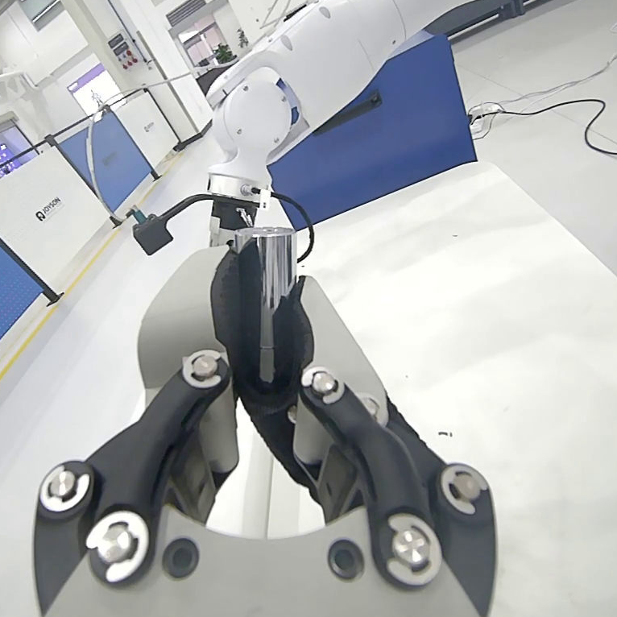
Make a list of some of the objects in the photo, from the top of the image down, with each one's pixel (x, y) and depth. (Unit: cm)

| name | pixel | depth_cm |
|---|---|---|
| white partition panel | [141, 116] | 567.6 |
| blue partition panel | [411, 126] | 72.4 |
| blue partition panel | [120, 166] | 499.0 |

